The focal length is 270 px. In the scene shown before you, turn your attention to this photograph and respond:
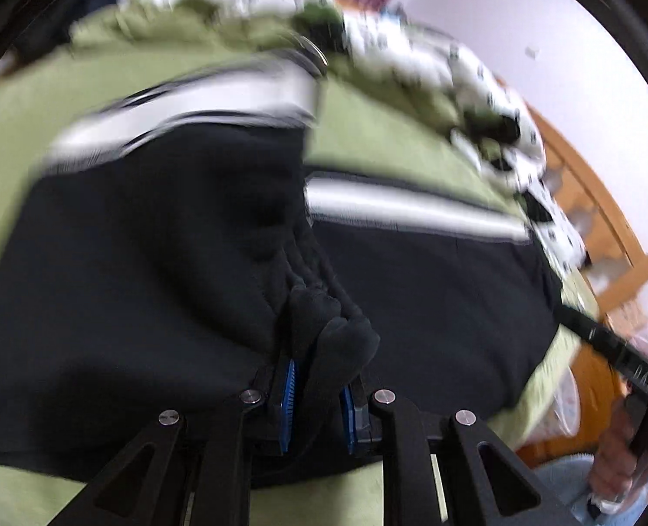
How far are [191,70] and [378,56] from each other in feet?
1.374

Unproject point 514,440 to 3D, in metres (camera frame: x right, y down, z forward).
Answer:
(0.205, 0.182, 0.180)

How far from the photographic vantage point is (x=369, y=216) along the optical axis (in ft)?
0.785

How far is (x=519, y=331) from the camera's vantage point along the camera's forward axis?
25.1cm

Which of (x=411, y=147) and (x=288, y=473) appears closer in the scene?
(x=288, y=473)

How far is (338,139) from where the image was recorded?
1.133ft

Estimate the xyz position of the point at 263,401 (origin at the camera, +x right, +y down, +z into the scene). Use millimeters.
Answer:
(-18, 41, 71)

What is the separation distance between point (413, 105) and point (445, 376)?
708 mm

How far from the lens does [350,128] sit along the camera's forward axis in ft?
1.286

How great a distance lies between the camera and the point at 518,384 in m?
0.201

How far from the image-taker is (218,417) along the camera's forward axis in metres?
0.062

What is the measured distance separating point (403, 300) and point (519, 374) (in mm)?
170

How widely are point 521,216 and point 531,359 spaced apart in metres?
0.643

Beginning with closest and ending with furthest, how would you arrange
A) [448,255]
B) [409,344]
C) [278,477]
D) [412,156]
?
[278,477] < [409,344] < [448,255] < [412,156]

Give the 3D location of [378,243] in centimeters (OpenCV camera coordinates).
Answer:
(4.7, -1.7, 22.6)

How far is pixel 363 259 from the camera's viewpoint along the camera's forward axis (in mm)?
209

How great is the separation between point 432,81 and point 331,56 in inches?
10.41

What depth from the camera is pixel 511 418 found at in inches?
7.65

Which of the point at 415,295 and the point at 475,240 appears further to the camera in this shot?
the point at 475,240

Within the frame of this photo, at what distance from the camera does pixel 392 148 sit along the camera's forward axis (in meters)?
0.417

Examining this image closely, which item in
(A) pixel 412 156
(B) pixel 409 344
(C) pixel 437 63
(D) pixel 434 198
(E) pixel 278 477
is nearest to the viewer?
(E) pixel 278 477

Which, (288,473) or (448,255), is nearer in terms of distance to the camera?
(288,473)

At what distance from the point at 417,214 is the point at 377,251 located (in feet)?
0.299
